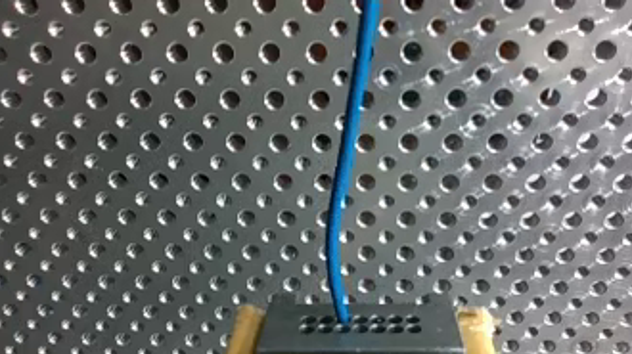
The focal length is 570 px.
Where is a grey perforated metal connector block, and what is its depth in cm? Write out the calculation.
Pixel: (387, 353)
Edge pixels: (259, 343), (460, 343)
Apparent size = 460 - 259 = 201 px
Actual size ≈ 3.9 cm
Distance = focal length * actual size / apparent size = 570 * 3.9 / 201 = 11.1 cm
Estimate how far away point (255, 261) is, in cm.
29.9
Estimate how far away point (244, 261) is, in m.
0.299
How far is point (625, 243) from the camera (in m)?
0.286
